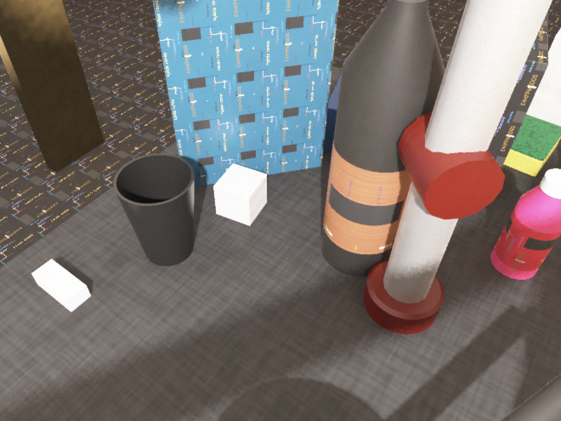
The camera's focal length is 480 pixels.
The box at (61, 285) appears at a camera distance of 19.9 in.
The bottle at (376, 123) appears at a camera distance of 16.0 in.
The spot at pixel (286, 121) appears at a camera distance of 24.4 in.
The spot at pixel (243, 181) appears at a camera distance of 23.2 in.
